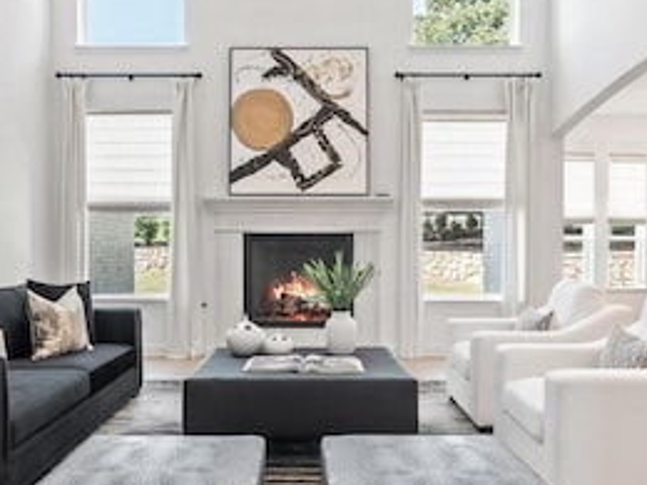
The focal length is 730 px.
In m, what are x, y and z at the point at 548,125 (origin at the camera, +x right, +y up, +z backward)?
(2.16, 1.14, -7.09)

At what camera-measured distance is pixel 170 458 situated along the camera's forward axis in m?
2.25

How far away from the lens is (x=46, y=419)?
3326mm

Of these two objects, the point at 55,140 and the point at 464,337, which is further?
the point at 55,140

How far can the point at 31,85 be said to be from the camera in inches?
252

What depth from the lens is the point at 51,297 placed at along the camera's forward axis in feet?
15.8

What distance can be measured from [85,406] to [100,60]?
409cm

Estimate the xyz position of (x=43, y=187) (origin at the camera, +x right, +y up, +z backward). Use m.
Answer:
(-2.65, 0.52, -6.75)

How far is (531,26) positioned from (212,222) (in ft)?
11.8

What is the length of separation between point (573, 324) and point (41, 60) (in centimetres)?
519

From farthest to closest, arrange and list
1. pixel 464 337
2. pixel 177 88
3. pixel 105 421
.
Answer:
pixel 177 88 → pixel 464 337 → pixel 105 421

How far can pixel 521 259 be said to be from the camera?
276 inches

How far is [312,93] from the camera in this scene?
6.84 m

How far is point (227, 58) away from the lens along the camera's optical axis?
687 cm

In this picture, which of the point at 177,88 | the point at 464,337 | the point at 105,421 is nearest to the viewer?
the point at 105,421

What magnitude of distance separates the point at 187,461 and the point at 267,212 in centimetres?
474

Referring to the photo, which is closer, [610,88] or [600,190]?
[610,88]

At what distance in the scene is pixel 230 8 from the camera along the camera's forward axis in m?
6.87

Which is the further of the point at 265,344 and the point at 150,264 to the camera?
the point at 150,264

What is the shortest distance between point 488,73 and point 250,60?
2299mm

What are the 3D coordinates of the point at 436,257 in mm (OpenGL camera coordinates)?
(1095, -134, -7213)

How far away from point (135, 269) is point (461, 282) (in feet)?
10.5

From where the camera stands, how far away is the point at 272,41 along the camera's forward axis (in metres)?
6.89
